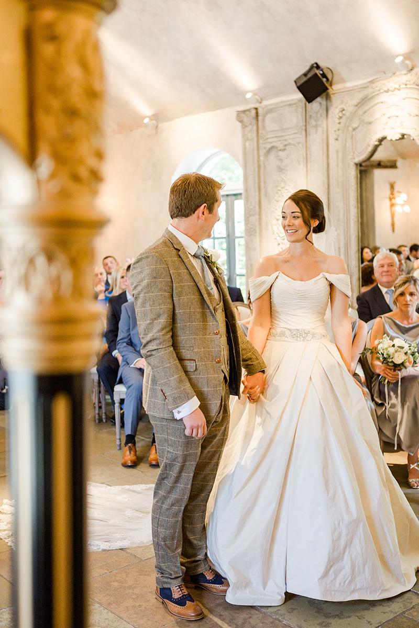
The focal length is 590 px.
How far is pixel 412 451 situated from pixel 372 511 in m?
1.53

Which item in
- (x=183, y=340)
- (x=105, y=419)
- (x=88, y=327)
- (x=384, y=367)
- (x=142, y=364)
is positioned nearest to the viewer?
(x=88, y=327)

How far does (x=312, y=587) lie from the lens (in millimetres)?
2471

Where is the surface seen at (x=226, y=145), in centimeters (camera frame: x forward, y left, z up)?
(895, -26, 256)

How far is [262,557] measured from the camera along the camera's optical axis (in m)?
2.56

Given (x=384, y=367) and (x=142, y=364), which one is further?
(x=142, y=364)

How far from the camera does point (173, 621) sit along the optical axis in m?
2.48

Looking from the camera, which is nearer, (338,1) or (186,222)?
(186,222)

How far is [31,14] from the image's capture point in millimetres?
578

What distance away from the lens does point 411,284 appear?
4285 mm

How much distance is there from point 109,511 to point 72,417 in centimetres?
323

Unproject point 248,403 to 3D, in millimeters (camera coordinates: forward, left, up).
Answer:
(2936, -194, -445)

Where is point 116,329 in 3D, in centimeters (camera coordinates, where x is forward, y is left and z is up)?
(588, 93, -16)

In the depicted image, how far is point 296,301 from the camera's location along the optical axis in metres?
3.03

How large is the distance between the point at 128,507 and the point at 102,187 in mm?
3377

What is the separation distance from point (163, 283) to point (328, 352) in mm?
1005

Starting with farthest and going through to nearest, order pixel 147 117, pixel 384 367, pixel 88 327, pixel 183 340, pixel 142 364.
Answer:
pixel 147 117
pixel 142 364
pixel 384 367
pixel 183 340
pixel 88 327

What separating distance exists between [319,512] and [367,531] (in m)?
0.23

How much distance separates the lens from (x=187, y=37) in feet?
25.3

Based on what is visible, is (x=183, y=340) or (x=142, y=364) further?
(x=142, y=364)

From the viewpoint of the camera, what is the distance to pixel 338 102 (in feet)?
24.5

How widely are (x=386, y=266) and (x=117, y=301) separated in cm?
267

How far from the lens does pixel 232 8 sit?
6.99 metres
